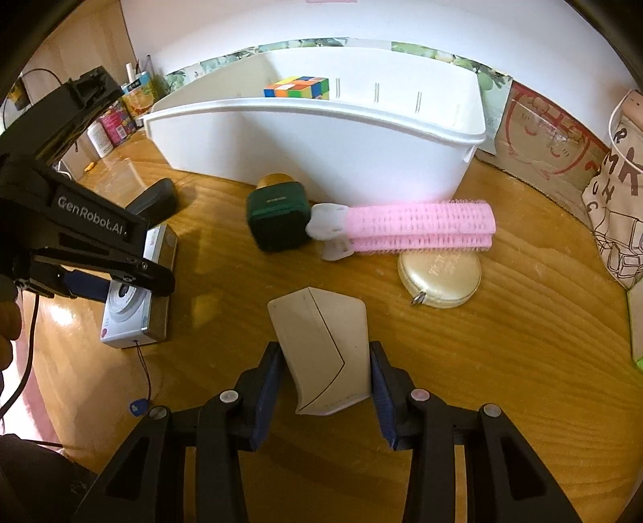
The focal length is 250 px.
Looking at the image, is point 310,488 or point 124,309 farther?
point 124,309

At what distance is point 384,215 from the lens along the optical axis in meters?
0.124

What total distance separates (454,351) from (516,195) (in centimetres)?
18.2

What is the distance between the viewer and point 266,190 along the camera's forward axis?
0.133 metres

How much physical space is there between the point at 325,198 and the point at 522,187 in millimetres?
216

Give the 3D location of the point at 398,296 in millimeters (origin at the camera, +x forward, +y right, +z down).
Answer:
(139, 42, 7)

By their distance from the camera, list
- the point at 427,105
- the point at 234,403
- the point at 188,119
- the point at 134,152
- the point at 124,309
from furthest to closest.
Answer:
1. the point at 134,152
2. the point at 427,105
3. the point at 188,119
4. the point at 124,309
5. the point at 234,403

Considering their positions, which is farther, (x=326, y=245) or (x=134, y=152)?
(x=134, y=152)

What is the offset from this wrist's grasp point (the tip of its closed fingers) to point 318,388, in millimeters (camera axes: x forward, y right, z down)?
(-32, -4, 7)

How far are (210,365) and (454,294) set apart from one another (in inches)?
5.56

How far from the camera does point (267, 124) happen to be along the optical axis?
0.409 feet

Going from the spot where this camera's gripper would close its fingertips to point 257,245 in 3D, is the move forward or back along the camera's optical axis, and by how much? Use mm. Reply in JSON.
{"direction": "forward", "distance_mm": 22}

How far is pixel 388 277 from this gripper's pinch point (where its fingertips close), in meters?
0.057

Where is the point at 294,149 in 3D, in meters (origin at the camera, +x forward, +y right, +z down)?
(0.136, -0.019, -0.082)

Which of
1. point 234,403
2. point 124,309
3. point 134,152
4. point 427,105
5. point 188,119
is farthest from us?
point 134,152

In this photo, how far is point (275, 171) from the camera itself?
16.3 cm

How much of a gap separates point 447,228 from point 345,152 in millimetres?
68

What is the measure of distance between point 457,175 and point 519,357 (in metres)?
0.112

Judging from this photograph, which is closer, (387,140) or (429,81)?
(387,140)

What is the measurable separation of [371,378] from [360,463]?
0.155 feet

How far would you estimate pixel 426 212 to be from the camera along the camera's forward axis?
0.118 m

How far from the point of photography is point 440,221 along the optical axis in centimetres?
11.4

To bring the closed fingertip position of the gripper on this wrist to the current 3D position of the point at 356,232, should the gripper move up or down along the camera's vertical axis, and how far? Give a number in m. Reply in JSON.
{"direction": "up", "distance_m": 0.063}

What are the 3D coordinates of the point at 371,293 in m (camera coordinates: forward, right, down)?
(0.141, 0.026, 0.005)

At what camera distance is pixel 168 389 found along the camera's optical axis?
0.117 m

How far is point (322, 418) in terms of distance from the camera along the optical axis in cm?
11.1

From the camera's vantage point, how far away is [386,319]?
0.133 m
